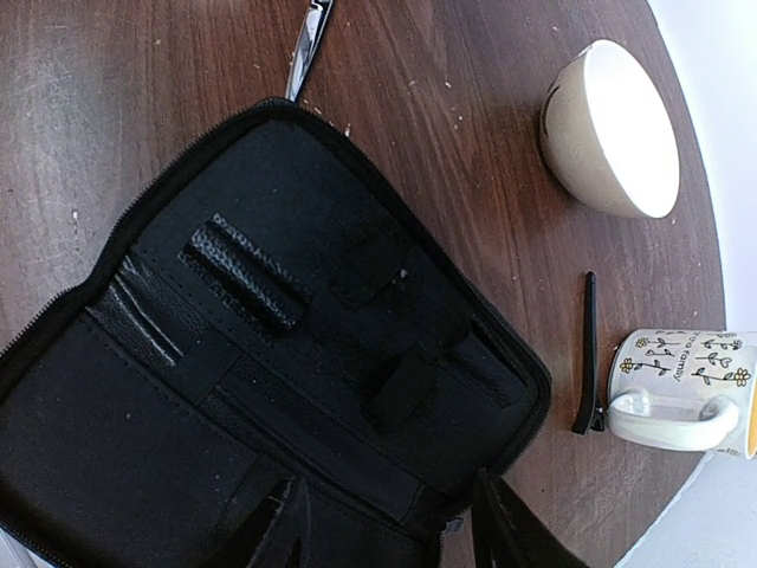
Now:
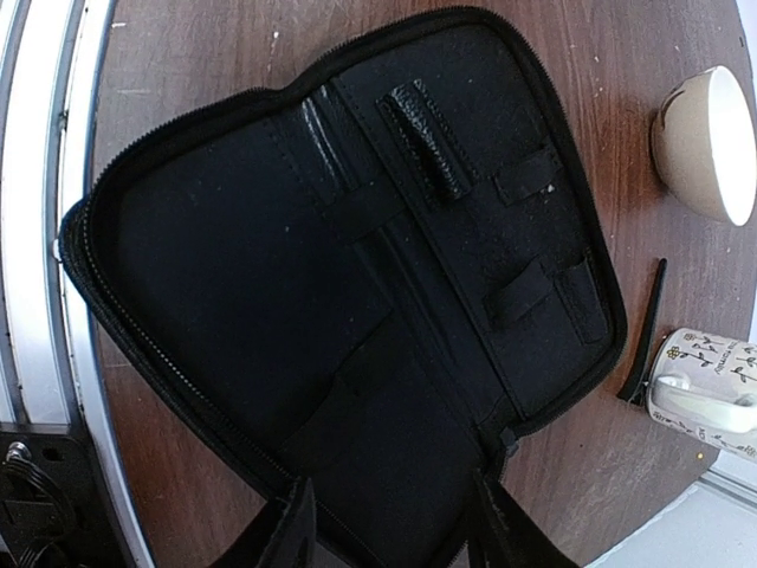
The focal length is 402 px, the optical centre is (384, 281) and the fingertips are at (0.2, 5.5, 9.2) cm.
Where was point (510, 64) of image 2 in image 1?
[318, 151]
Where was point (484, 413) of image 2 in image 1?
[402, 509]
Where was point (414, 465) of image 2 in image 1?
out of view
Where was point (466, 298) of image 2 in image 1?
[340, 416]
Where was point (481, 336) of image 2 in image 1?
[371, 444]
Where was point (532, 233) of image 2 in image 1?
[397, 326]
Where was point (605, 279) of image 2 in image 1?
[505, 339]
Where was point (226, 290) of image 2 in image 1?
[95, 484]
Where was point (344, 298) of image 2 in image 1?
[204, 460]
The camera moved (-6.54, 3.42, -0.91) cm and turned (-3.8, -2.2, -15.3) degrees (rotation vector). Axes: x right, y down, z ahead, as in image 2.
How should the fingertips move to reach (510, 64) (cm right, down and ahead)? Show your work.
Match in image 1: (318, 151)
Lens distortion: too large to triangulate
Depth ≈ 16.8 cm
Right of the camera ≈ 6.1 cm
Down from the camera ≈ -10.5 cm
From the fingertips = (right, down, depth) - fingertips = (6.1, -10.5, 16.8) - (0.2, 5.5, 9.2) = (5.9, -16.0, 7.6) cm
If I closed now, would that point be between the fingertips? no
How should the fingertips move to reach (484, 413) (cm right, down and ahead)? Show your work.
Match in image 1: (402, 509)
Lens distortion: too large to triangulate
Depth ≈ 19.8 cm
Right of the camera ≈ 5.2 cm
Down from the camera ≈ 6.9 cm
From the fingertips = (right, down, depth) - fingertips = (5.2, 6.9, 19.8) - (0.2, 5.5, 9.2) = (5.0, 1.4, 10.6) cm
If I closed now, would that point be between the fingertips? no
